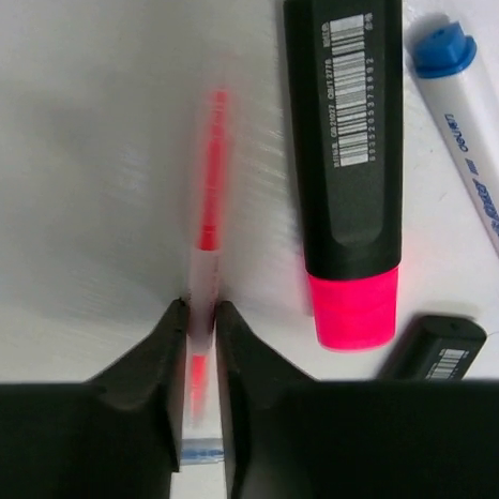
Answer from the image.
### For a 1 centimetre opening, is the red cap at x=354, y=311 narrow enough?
nope

